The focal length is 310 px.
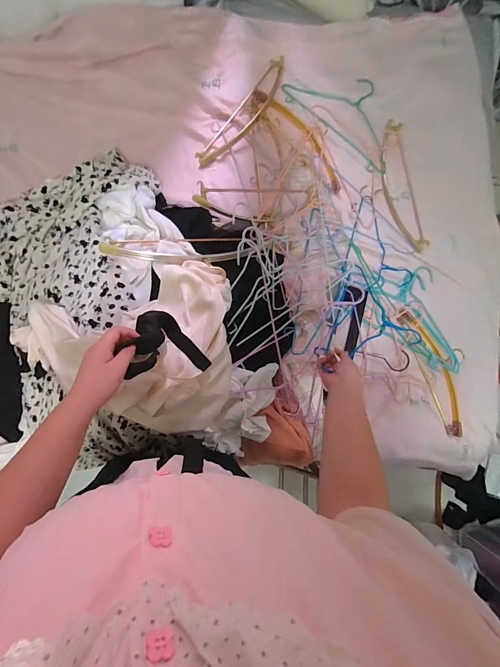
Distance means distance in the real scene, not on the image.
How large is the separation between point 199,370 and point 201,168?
1.925 ft

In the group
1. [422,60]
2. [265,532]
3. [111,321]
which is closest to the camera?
[265,532]

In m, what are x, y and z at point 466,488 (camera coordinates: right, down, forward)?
(0.882, 0.630, 1.264)

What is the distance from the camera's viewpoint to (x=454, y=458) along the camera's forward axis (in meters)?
0.862

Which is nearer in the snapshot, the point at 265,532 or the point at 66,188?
the point at 265,532

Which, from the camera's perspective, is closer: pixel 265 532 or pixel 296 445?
pixel 265 532

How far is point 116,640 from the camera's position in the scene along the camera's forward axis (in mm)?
169

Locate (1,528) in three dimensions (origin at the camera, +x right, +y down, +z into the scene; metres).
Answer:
(-0.238, 0.187, 0.298)

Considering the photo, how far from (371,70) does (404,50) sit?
9.0cm

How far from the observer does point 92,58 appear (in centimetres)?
85.1

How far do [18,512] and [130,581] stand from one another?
0.195m

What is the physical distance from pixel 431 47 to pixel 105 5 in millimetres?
865

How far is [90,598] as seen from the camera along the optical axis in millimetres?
183

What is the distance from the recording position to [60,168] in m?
0.868

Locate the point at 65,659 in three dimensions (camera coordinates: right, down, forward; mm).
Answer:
(-89, 156, 149)

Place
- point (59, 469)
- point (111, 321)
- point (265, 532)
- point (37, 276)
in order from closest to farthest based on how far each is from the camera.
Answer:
point (265, 532), point (59, 469), point (111, 321), point (37, 276)

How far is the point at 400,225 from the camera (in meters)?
0.863

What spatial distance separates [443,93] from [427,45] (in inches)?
5.43

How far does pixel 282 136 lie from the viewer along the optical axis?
2.816 ft

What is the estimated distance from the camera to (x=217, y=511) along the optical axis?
257mm

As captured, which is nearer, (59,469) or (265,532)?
(265,532)

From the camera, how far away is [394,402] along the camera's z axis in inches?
32.82

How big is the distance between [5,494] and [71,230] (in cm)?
58.2
